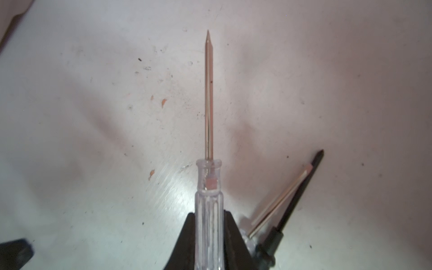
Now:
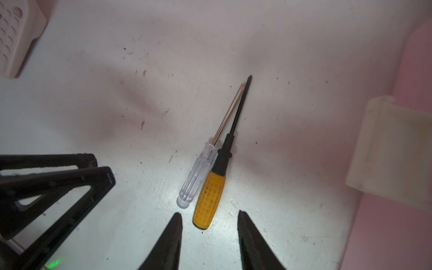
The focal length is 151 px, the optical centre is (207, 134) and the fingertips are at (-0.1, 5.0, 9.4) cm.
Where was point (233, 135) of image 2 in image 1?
[281, 232]
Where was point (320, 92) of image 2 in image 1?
out of view
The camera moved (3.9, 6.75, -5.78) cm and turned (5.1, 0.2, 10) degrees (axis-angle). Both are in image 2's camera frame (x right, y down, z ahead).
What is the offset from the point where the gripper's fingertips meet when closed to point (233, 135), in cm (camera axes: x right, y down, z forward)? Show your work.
Match in image 1: (281, 232)
Lens distortion: small
Corrected for the turn = (281, 232) rotated by (-5.1, -0.2, -10) degrees = (303, 236)
Parallax in y = 236 - 135 = 101 px
Pixels from centre = 236 - 134 = 102 px
Depth = (focal length * move down - pixels from centre * move ahead) / parallax = (151 * 6.75 - 102 * (-5.78)) / 101 = (1019.25 - (-589.56)) / 101 = 1608.81 / 101 = 15.9 cm
Right of the camera = (x - centre x) * depth / focal length = (233 - 207) * 15.9 / 151 = 2.7 cm
Down from the camera = (y - centre y) * depth / focal length = (135 - 134) * 15.9 / 151 = 0.1 cm
Offset = (right, down, depth) - fingertips = (2.7, 0.1, 15.9) - (-0.1, 5.0, 9.4) = (2.8, -4.9, 6.5) cm
Would the fingertips close on that exact spot? no
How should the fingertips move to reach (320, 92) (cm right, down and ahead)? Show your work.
Match in image 1: out of view, so can't triangulate
Depth ~ 15.6 cm
Right of the camera ~ 11.7 cm
Down from the camera ~ -4.1 cm
Offset = (right, down, depth) - fingertips = (11.7, -4.1, 15.6) - (-0.1, 5.0, 9.4) = (11.8, -9.1, 6.2) cm
Would the fingertips close on that exact spot? no
